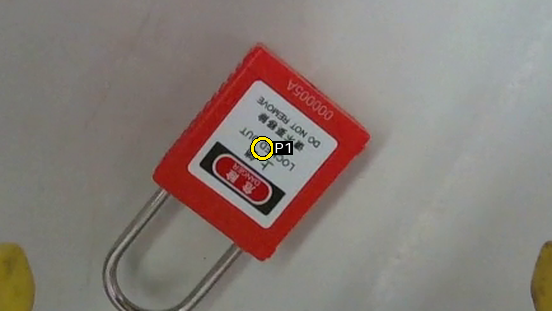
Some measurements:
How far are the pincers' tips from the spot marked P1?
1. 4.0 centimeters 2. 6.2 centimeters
1
